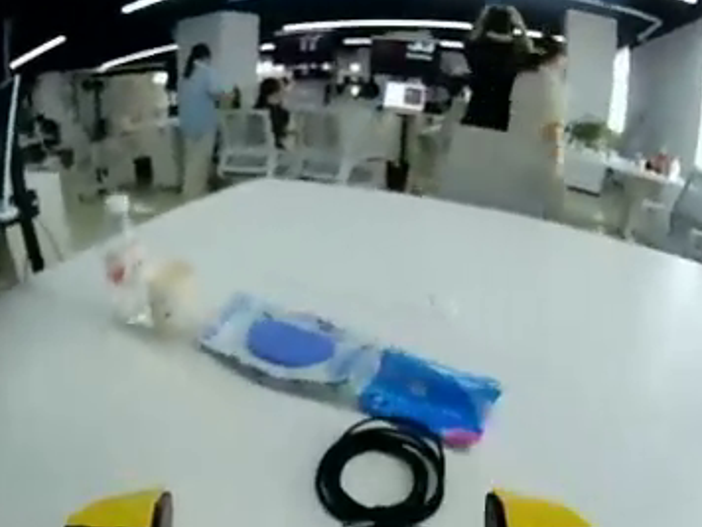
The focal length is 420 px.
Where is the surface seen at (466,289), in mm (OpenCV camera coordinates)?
(185, 38, 651)

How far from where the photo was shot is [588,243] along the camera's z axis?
0.91 meters

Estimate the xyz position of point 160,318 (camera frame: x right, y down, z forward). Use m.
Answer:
(-0.241, 0.067, 0.488)

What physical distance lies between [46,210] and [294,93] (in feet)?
7.90

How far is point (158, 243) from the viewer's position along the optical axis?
0.80 m

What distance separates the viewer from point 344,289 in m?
0.63

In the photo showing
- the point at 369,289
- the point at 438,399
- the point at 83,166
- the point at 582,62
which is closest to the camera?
the point at 438,399

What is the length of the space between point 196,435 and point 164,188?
14.732 ft

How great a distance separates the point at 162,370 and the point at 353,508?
0.28 m

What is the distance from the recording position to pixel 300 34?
335.2 centimetres

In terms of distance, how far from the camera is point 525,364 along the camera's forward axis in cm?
47.2

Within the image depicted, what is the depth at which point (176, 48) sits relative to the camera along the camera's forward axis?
4714mm

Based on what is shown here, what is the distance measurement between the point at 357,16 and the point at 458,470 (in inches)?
221.65

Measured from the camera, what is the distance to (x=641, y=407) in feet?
1.28

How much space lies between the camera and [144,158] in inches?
172.90

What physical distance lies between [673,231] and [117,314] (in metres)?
3.21

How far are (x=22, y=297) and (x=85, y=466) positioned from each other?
0.46 meters

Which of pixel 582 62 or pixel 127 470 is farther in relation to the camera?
pixel 582 62

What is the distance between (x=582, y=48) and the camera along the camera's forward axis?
4.54 metres

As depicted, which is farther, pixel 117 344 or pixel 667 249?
pixel 667 249

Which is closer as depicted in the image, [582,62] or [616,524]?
[616,524]

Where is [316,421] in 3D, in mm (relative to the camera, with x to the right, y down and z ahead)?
(-32, 151, 379)

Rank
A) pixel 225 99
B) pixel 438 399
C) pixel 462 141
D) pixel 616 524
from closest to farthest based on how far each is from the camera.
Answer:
pixel 616 524, pixel 438 399, pixel 462 141, pixel 225 99
